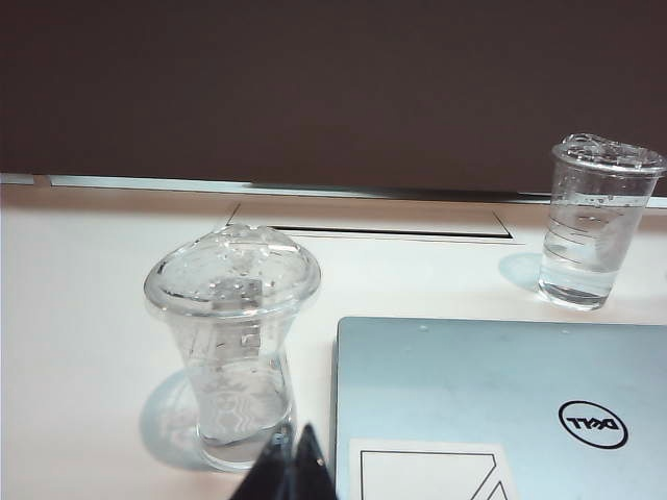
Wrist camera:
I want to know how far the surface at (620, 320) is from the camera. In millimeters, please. The depth is 449 mm.
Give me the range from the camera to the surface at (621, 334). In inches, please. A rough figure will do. The camera is 15 in from the surface at (621, 334).
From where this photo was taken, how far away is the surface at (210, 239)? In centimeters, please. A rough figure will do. 28 cm, roughly.
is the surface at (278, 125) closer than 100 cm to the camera Yes
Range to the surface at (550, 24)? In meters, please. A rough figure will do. About 0.61 m from the camera.
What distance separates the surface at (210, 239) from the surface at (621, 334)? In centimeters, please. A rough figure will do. I'd say 33 cm.
